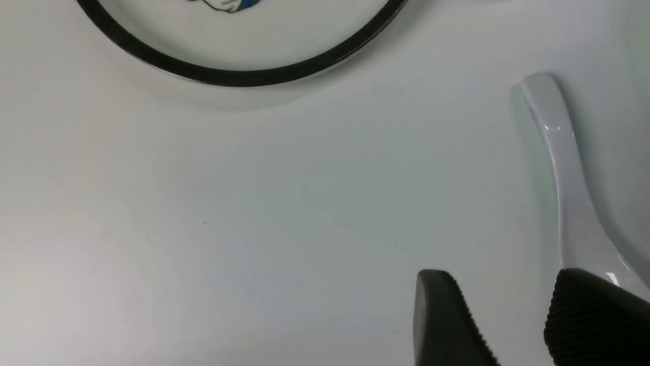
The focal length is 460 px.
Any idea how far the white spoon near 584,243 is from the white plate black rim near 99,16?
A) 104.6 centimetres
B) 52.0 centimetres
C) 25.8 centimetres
C)
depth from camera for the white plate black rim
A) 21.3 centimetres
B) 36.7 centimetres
A)
